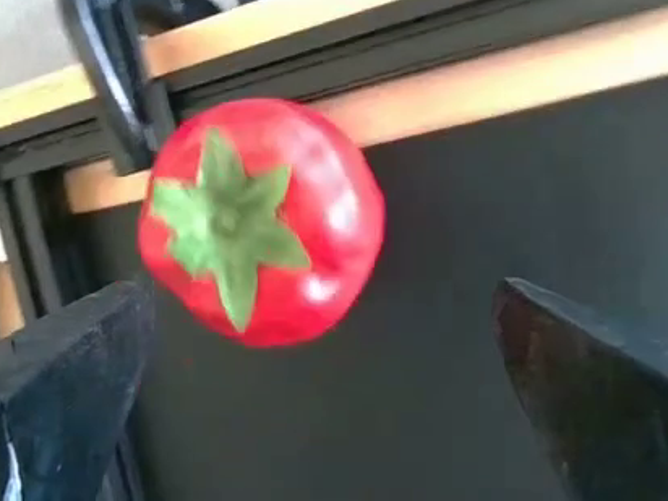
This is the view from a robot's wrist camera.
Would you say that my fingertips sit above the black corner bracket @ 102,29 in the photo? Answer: No.
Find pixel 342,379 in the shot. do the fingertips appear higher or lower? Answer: The fingertips are higher in the shot.
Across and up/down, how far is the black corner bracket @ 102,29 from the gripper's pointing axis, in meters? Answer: Shift 0.063 meters to the left and 0.054 meters up.
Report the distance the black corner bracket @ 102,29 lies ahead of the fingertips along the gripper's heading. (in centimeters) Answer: Close to 7.3 centimeters.
